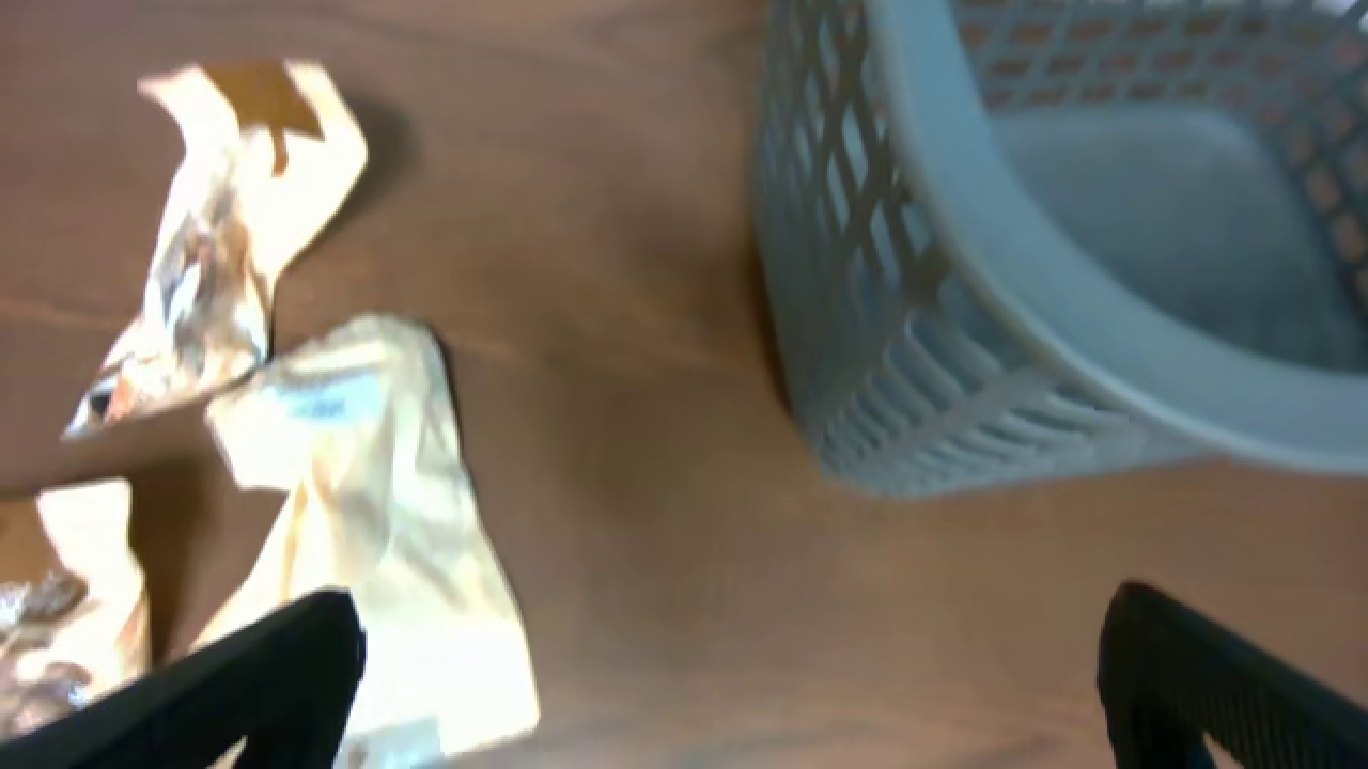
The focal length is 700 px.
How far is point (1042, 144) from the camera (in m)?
0.445
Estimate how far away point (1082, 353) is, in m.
0.110
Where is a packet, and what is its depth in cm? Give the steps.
Pixel: (272, 161)
Opposite edges: (194, 398), (264, 63)
Apparent size = sqrt((264 - 194)^2 + (398 - 63)^2) = 342 px
True size: about 17.2 cm
Distance from the camera = focal length * true size / apparent size = 700 * 17.2 / 342 = 35.2 cm
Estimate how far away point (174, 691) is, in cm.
6.5
